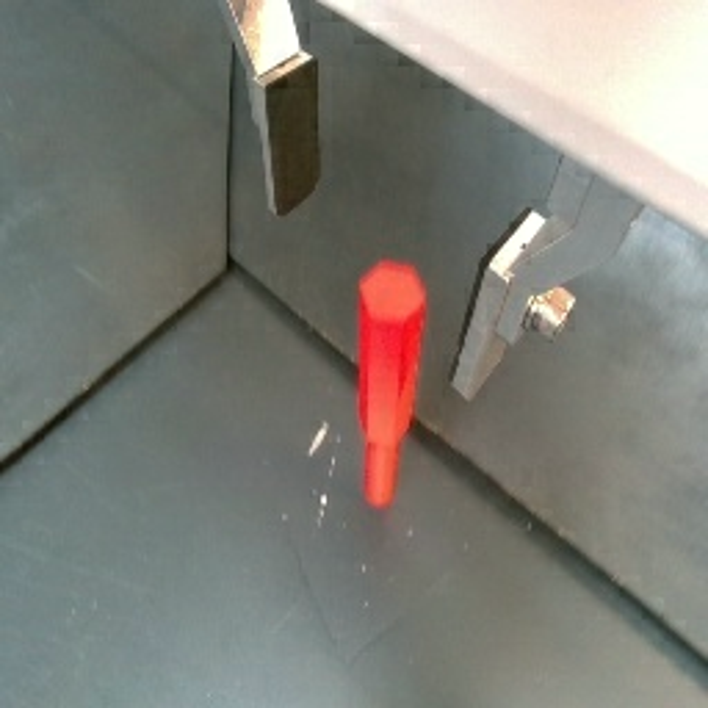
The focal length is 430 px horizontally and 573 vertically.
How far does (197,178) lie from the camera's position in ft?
0.96

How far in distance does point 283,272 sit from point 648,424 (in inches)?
8.07

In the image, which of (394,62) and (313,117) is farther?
(394,62)

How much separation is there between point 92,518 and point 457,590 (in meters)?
0.18

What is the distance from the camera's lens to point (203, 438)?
238mm

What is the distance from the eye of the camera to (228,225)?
30.7 centimetres

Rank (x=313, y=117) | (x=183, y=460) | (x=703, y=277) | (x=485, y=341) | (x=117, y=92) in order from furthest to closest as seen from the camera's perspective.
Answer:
(x=117, y=92) → (x=183, y=460) → (x=703, y=277) → (x=313, y=117) → (x=485, y=341)

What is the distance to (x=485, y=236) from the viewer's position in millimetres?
219

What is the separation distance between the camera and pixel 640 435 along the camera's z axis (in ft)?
0.60

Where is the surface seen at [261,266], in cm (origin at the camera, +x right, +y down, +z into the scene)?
(-5.6, -4.5, 29.0)

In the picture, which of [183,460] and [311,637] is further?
[183,460]

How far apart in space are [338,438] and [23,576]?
0.16m

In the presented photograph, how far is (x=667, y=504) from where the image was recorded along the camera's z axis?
179 mm

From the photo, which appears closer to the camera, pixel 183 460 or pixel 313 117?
pixel 313 117

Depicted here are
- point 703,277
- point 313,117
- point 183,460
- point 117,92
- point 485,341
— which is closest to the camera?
point 485,341

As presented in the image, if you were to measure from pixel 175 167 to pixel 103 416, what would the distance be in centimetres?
12.7

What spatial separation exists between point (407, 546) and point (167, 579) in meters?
0.11

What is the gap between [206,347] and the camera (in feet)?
0.89

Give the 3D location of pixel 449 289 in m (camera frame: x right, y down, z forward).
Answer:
(0.054, -0.027, 0.227)

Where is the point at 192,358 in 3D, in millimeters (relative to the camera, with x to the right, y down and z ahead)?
(-95, 0, 267)

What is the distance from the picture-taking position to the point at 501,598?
0.19 metres

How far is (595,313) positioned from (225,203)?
235mm

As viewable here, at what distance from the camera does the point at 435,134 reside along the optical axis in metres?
0.23
